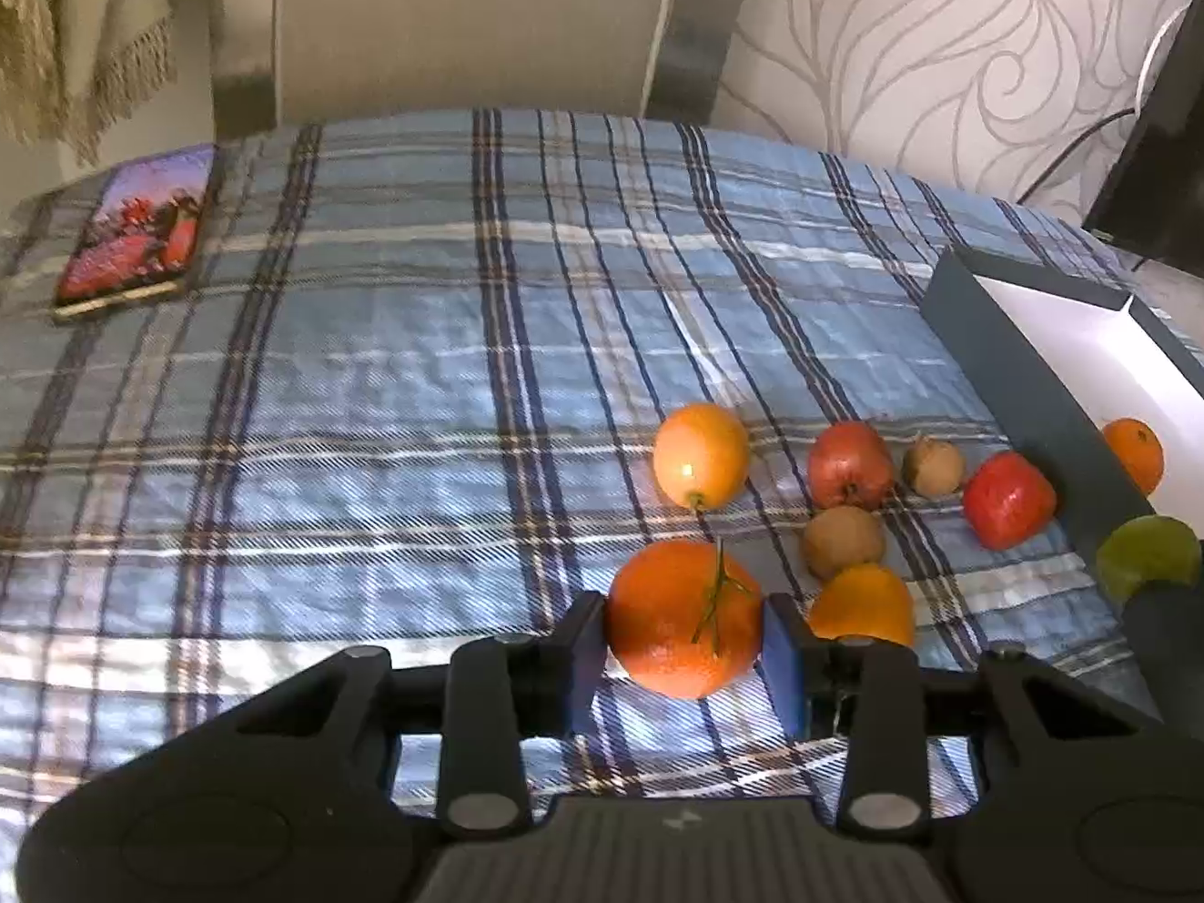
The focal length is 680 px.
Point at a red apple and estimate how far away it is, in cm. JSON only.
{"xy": [849, 467], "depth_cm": 21.8}
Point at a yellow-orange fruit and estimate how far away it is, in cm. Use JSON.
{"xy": [702, 455], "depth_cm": 20.5}
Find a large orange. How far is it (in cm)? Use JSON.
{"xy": [685, 617], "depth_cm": 13.6}
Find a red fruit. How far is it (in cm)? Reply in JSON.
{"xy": [1008, 501], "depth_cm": 22.1}
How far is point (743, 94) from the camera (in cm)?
53.8
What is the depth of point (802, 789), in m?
0.157
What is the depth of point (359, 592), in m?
0.169
